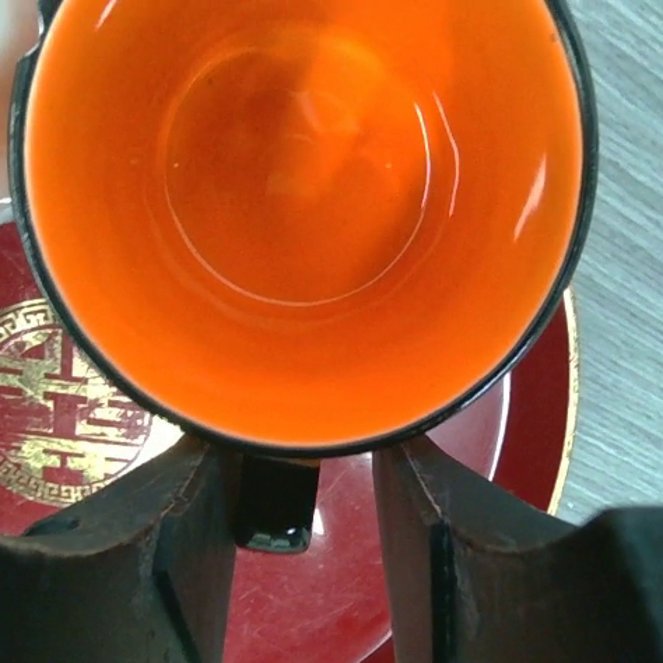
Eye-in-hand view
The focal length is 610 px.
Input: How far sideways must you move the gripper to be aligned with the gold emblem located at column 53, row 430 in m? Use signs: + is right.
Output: -0.081
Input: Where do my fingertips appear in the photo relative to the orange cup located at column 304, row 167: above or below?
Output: below
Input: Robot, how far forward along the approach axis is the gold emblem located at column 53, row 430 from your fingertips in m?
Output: 0.020
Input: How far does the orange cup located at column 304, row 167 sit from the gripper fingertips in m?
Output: 0.059
